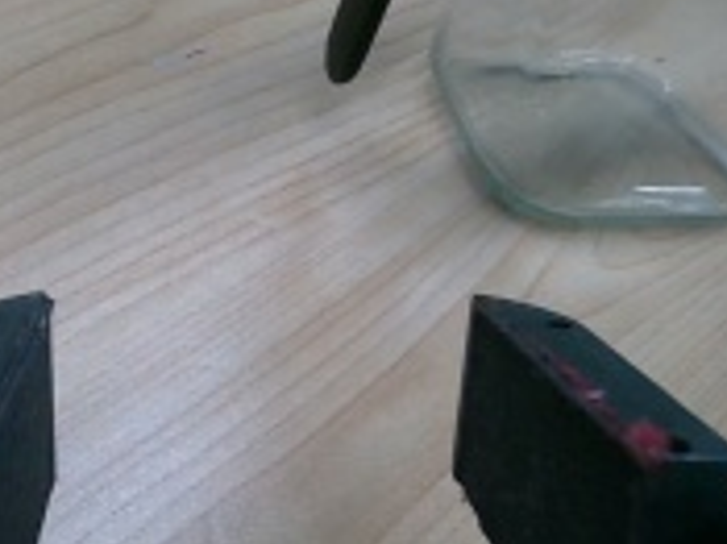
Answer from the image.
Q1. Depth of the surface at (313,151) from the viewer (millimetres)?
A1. About 209 mm from the camera.

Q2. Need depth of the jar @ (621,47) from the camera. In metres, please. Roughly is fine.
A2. Maybe 0.18 m.

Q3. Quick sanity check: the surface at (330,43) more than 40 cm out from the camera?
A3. No

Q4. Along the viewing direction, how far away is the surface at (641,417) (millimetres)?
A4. 80 mm from the camera.

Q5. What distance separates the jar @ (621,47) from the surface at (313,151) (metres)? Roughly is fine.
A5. About 0.07 m, straight-line.

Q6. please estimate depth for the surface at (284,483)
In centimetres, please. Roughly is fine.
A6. I'd estimate 14 cm.

